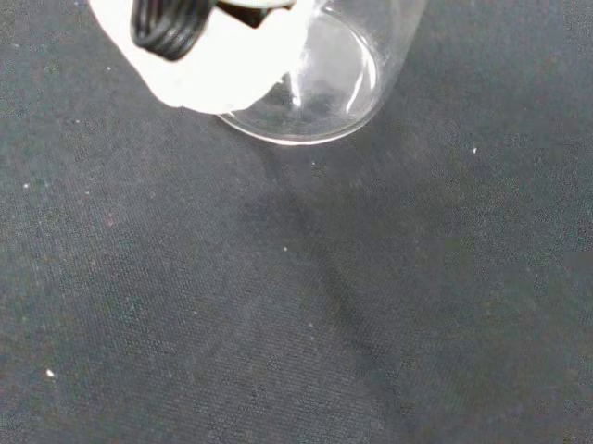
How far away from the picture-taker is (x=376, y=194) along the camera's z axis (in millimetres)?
161

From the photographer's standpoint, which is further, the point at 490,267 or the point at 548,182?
the point at 548,182

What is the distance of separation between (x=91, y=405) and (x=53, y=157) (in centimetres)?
6.4

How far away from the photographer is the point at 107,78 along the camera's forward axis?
0.532 ft

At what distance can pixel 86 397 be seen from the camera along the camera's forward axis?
0.117 metres

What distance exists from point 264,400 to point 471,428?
0.159 ft

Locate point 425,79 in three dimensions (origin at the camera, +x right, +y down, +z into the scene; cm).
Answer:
(4.3, -4.9, 19.2)

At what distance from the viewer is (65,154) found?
146 millimetres

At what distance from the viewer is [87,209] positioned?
139 millimetres

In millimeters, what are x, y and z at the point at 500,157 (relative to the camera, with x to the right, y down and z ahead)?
(64, -21, 180)

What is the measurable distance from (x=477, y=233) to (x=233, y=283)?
7.2 cm

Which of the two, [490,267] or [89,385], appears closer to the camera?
[89,385]

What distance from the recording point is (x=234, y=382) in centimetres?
12.5

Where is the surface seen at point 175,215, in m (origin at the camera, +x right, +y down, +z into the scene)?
(-0.031, -0.002, 0.144)

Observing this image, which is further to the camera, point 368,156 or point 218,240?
point 368,156

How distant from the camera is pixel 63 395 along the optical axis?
0.116m

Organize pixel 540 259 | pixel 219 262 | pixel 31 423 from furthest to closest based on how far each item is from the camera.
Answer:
pixel 540 259, pixel 219 262, pixel 31 423

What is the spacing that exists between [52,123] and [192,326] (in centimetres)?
6.8

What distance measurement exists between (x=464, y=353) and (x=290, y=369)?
0.146 feet

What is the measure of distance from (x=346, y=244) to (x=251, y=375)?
0.043 metres

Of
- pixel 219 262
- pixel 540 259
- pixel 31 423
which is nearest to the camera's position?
pixel 31 423

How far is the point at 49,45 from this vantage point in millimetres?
164

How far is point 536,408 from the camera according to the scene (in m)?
0.137
